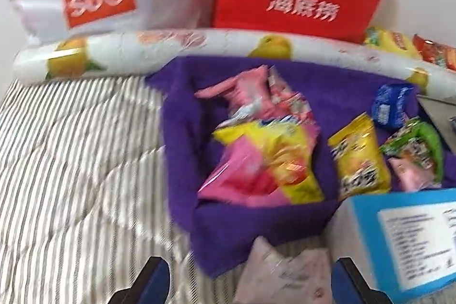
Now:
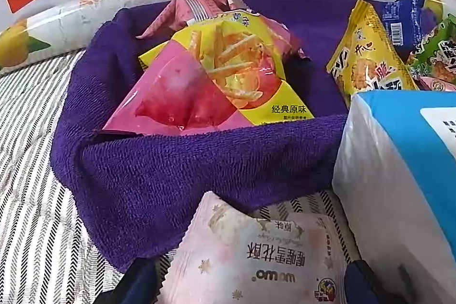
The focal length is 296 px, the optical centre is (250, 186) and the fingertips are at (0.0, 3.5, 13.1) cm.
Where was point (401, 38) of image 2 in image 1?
[386, 117]
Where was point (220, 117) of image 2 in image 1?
[269, 190]
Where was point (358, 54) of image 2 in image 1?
[353, 151]
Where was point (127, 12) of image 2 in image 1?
[184, 63]
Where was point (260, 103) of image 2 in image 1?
[293, 184]
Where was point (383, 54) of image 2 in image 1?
[369, 153]
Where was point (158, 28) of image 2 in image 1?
[216, 95]
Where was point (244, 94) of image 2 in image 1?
[284, 179]
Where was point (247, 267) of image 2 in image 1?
[280, 282]
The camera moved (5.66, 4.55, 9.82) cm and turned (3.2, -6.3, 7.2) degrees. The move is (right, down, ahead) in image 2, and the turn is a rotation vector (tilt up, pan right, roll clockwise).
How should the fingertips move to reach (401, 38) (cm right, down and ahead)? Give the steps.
Same point in image 1: (386, 117)
Lens distortion: too large to triangulate
Estimated depth ≈ 21.6 cm
Right of the camera ≈ 13.6 cm
Down from the camera ≈ -13.3 cm
From the fingertips = (right, down, depth) − fingertips = (13.6, -13.3, 21.6) − (0.0, 3.5, 13.1) = (13.6, -16.8, 8.5) cm
If I closed now, would that point be between the fingertips? no
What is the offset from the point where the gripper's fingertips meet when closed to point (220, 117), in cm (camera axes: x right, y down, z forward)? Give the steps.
Same point in image 1: (269, 190)
Lens distortion: small
With the camera's turn undone = (269, 190) rotated by (-3.2, 6.3, -7.2) degrees = (303, 202)
Parallax in y = 202 − 117 = 85 px
Pixels from centre = 202 − 186 = 16 px
Depth = (focal length × move down − pixels from centre × move ahead) / parallax = (296 × 4.55 − 16 × 9.82) / 85 = (1346.8 − 157.12) / 85 = 1189.68 / 85 = 14.0 cm
Right of the camera = (x − centre x) × depth / focal length = (220 − 250) × 14.0 / 296 = -1.4 cm
Down from the camera = (y − centre y) × depth / focal length = (117 − 186) × 14.0 / 296 = -3.3 cm
From the fingertips = (right, down, depth) − fingertips = (-1.4, -3.3, 14.0) − (0.0, 3.5, 13.1) = (-1.4, -6.8, 0.9) cm
If I closed now, would that point be between the fingertips? no
